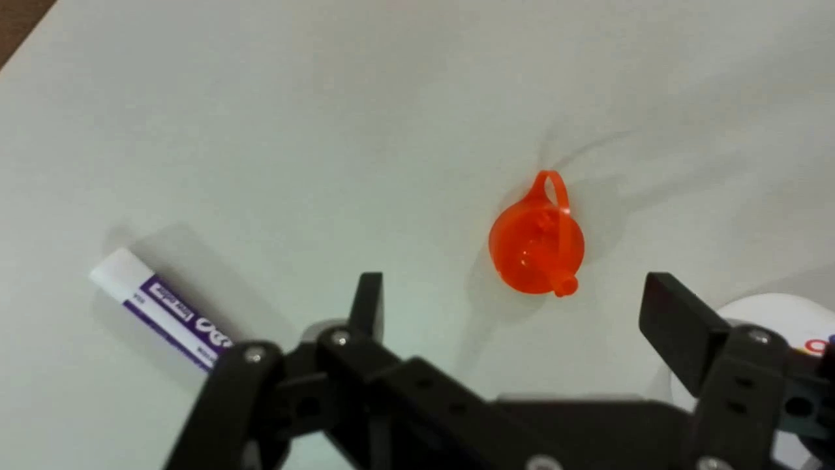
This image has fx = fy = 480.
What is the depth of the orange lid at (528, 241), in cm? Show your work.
Real span ≈ 3.8 cm
Edges: (490, 255), (577, 225)
Span in the image = √((577 − 490)² + (255 − 225)²) = 92 px
Distance from the camera = focal length × real span / span in the image = 480 × 3.8 / 92 = 19.8 cm
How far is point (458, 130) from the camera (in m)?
0.20
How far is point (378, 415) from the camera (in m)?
0.09
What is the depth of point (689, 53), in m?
0.20
